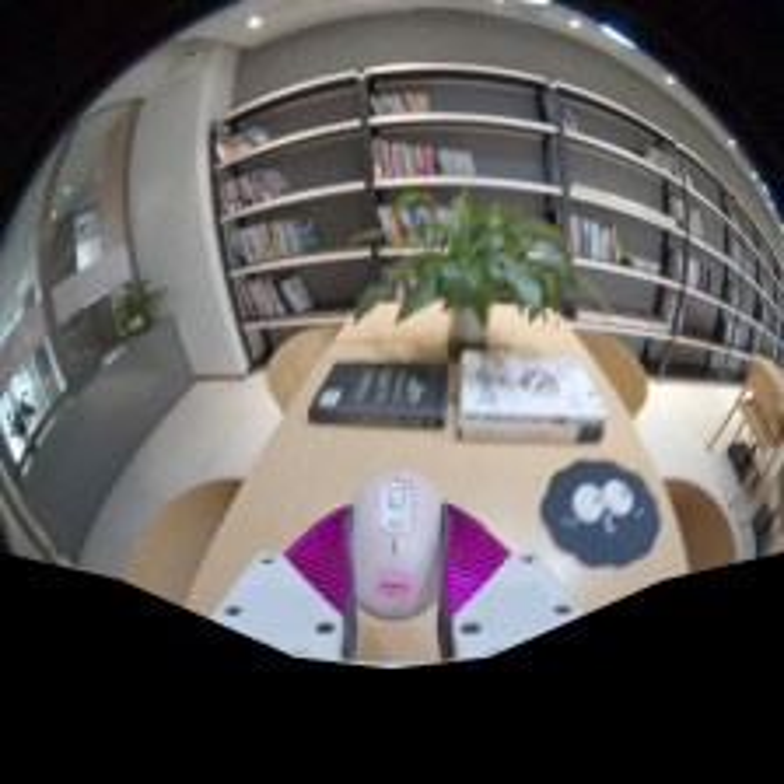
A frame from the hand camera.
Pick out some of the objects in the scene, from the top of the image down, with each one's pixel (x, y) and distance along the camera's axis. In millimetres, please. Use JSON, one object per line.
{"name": "green potted plant", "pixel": [477, 260], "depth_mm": 491}
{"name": "white book", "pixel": [295, 292], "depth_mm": 2042}
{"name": "wooden chair", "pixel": [621, 369], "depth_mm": 730}
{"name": "wooden chair", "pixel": [285, 372], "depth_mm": 849}
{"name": "black book", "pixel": [351, 393], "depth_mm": 571}
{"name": "white book", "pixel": [495, 393], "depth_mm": 503}
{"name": "black mouse pad", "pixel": [596, 512], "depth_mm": 337}
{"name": "wooden chair", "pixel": [166, 558], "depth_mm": 367}

